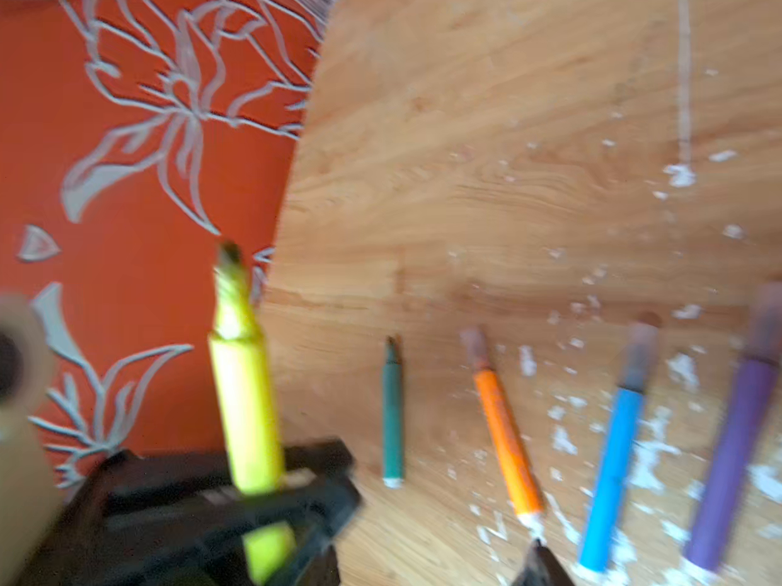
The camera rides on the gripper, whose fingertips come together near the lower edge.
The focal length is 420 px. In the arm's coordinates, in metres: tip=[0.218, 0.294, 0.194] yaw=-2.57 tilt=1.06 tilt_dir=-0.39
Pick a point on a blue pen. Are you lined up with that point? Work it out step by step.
Blue pen: at (641, 346)
Spot straight below the gripper: (680, 517)
Offset right in the picture: about -0.003 m
Offset up in the picture: about 0.084 m
Picture right, in the arm's axes = (cos(yaw), sin(yaw)) = (cos(-2.57), sin(-2.57)) = (-0.841, -0.541)
Picture up, in the arm's axes = (-sin(yaw), cos(yaw)) = (0.541, -0.841)
Move = offset right * picture right + offset up * picture up = -0.003 * (-0.841, -0.541) + 0.084 * (0.541, -0.841) = (0.048, -0.069) m
Goal = tip + move = (0.218, 0.294) + (0.048, -0.069) = (0.266, 0.225) m
Length of the move = sqrt(0.048^2 + (-0.069)^2) = 0.084 m
Lined up (within 0.02 m)? 0.084 >= 0.02, so no
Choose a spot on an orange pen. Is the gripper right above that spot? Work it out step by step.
Orange pen: at (506, 440)
Spot straight below the gripper: (680, 517)
Offset right in the picture: about -0.094 m
Offset up in the picture: about 0.041 m
Picture right, in the arm's axes = (cos(yaw), sin(yaw)) = (cos(-2.57), sin(-2.57)) = (-0.841, -0.541)
Picture up, in the arm's axes = (-sin(yaw), cos(yaw)) = (0.541, -0.841)
Move = offset right * picture right + offset up * picture up = -0.094 * (-0.841, -0.541) + 0.041 * (0.541, -0.841) = (0.101, 0.016) m
Goal = tip + move = (0.218, 0.294) + (0.101, 0.016) = (0.319, 0.310) m
Length of the move = sqrt(0.101^2 + 0.016^2) = 0.102 m
Lined up (within 0.02 m)? 0.102 >= 0.02, so no
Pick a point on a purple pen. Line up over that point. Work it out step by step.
Purple pen: at (776, 304)
Spot straight below the gripper: (680, 517)
Offset right in the picture: about 0.060 m
Offset up in the picture: about 0.091 m
Picture right, in the arm's axes = (cos(yaw), sin(yaw)) = (cos(-2.57), sin(-2.57)) = (-0.841, -0.541)
Picture up, in the arm's axes = (-sin(yaw), cos(yaw)) = (0.541, -0.841)
Move = offset right * picture right + offset up * picture up = 0.060 * (-0.841, -0.541) + 0.091 * (0.541, -0.841) = (-0.001, -0.109) m
Goal = tip + move = (0.218, 0.294) + (-0.001, -0.109) = (0.217, 0.185) m
Length of the move = sqrt((-0.001)^2 + (-0.109)^2) = 0.109 m
Lined up before the move (within 0.02 m)? 0.109 >= 0.02, so no
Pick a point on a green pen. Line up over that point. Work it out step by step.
Green pen: at (393, 375)
Spot straight below the gripper: (680, 517)
Offset right in the picture: about -0.210 m
Offset up in the picture: about 0.102 m
Picture right, in the arm's axes = (cos(yaw), sin(yaw)) = (cos(-2.57), sin(-2.57)) = (-0.841, -0.541)
Picture up, in the arm's axes = (-sin(yaw), cos(yaw)) = (0.541, -0.841)
Move = offset right * picture right + offset up * picture up = -0.210 * (-0.841, -0.541) + 0.102 * (0.541, -0.841) = (0.232, 0.028) m
Goal = tip + move = (0.218, 0.294) + (0.232, 0.028) = (0.450, 0.322) m
Length of the move = sqrt(0.232^2 + 0.028^2) = 0.234 m
Lined up before the move (within 0.02 m)? 0.234 >= 0.02, so no
